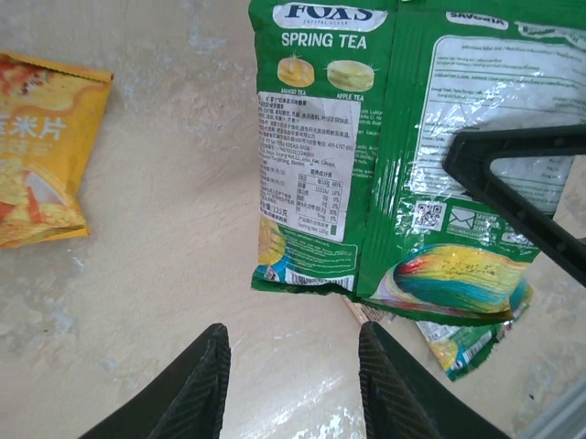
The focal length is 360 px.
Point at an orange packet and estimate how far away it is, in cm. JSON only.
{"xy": [37, 155], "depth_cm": 24.0}
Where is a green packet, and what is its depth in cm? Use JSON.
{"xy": [430, 242], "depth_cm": 14.7}
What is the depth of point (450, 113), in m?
0.13
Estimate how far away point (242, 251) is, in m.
0.30
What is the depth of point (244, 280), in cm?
29.8
